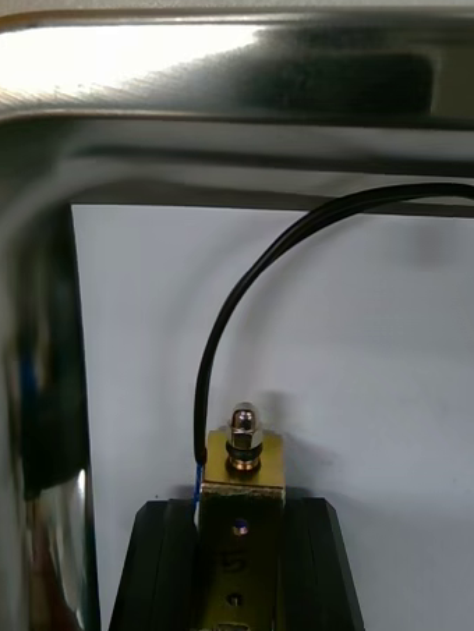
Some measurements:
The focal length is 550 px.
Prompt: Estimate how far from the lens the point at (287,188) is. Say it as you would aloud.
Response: Nine centimetres

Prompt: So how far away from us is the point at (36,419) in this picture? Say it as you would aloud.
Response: Ten centimetres

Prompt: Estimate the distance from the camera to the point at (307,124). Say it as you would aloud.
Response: Six centimetres

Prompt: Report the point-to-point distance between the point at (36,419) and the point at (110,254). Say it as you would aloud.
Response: Three centimetres

